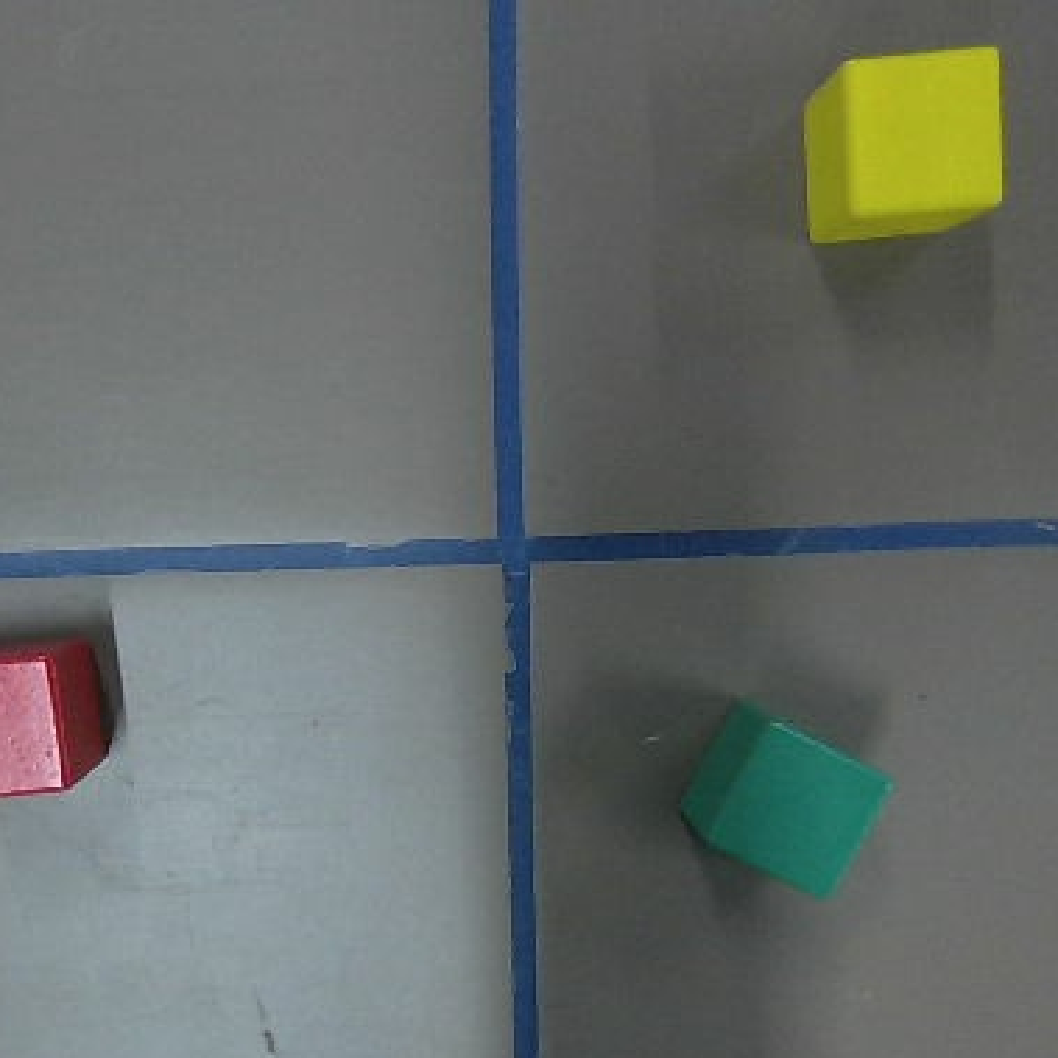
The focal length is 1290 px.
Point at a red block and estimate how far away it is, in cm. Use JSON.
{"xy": [12, 713], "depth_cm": 43.5}
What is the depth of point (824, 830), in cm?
44.0
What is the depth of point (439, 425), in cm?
47.3
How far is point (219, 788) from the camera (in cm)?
49.7
